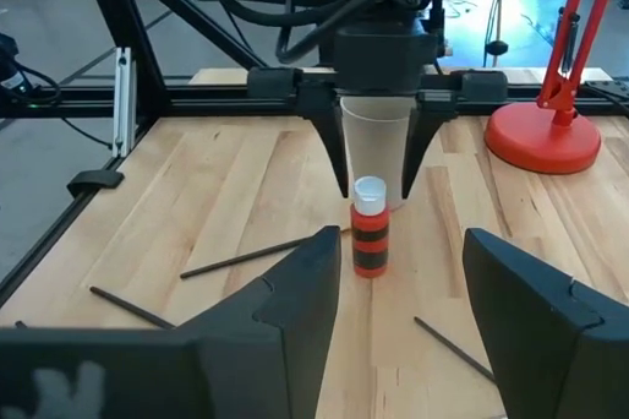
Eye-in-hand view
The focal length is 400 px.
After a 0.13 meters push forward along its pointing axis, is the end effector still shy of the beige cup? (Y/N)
Y

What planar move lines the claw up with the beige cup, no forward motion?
Shift it 0.006 meters to the left and 0.001 meters up.

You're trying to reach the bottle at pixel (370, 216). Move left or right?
I'd say left.

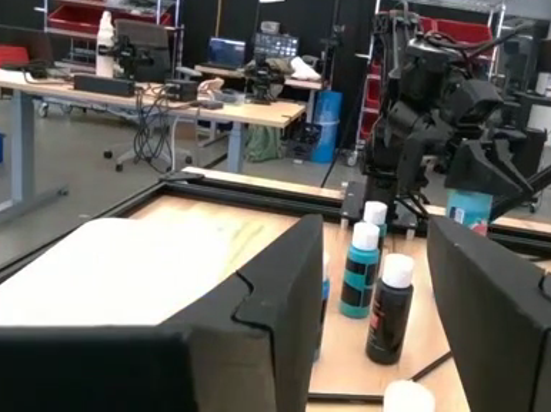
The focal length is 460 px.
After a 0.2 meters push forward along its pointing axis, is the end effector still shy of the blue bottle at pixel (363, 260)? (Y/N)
Y

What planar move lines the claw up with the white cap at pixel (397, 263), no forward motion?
Shift it 0.044 meters to the right and 0.173 meters down.

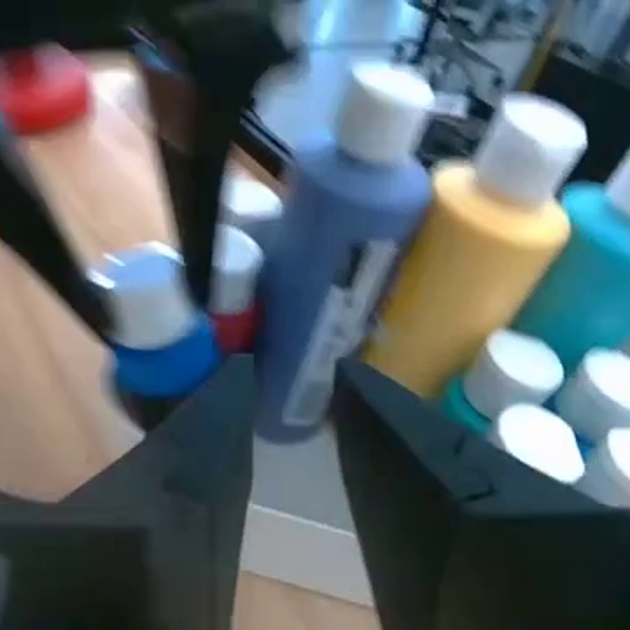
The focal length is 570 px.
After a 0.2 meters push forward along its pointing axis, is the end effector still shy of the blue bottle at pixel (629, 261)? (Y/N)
N

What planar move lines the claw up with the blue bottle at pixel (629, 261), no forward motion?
Shift it 0.114 meters to the right and 0.008 meters up.

